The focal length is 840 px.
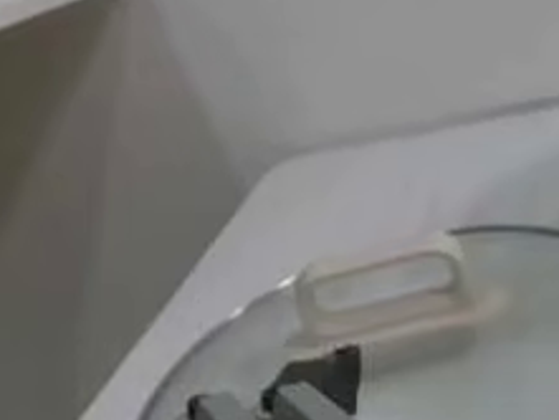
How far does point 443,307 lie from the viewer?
42.5cm

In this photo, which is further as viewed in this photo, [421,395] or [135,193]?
[135,193]

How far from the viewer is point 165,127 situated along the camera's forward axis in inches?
34.24

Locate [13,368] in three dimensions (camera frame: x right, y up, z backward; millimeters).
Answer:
(-291, -178, -1055)

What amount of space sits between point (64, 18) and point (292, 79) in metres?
0.222

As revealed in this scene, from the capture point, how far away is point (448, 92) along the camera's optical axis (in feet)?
2.533

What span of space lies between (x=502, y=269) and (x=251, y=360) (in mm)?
155

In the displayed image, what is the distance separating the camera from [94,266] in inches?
37.95

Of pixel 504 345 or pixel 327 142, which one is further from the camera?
pixel 327 142

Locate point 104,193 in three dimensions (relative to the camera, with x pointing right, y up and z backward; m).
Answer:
(-0.171, 0.018, -0.920)

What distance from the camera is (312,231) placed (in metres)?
0.652

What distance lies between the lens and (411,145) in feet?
2.513

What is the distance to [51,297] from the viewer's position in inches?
39.18

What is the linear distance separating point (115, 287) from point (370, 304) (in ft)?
1.860

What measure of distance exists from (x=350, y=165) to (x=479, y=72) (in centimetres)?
14.8

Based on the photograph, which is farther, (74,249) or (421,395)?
(74,249)

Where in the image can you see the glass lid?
[504, 327]

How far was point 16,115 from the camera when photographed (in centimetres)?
90.8
